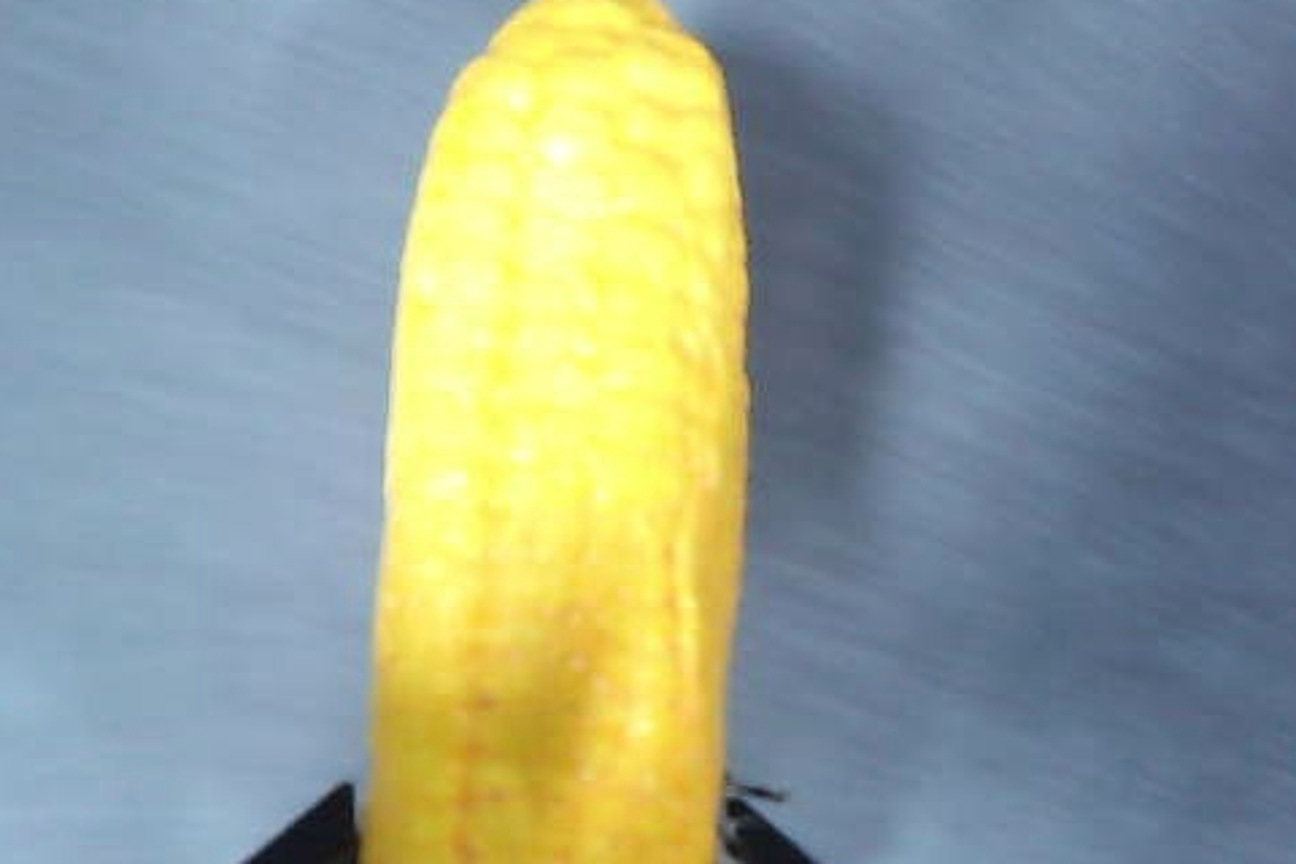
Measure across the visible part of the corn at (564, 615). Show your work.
True size ≈ 3.1 cm
Edge pixels: (380, 598), (732, 632)
Apparent size = √((732 - 380)² + (632 - 598)²) = 354 px
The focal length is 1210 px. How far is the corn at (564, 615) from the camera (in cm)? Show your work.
Distance from the camera = focal length · true size / apparent size = 1210 · 3.1 / 354 = 10.6 cm
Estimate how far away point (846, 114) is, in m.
0.158
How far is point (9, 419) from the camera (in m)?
0.171
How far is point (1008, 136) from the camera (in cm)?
15.7
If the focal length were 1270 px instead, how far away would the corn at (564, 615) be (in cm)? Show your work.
Distance from the camera = focal length · true size / apparent size = 1270 · 3.1 / 354 = 11.1 cm
